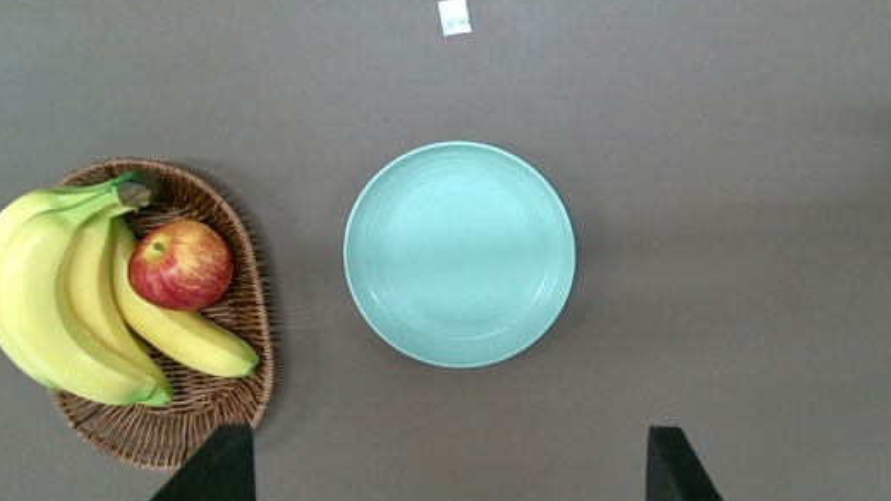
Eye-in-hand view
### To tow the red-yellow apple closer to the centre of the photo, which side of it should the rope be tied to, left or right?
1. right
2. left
1. right

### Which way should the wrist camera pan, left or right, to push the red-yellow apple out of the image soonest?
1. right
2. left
1. right

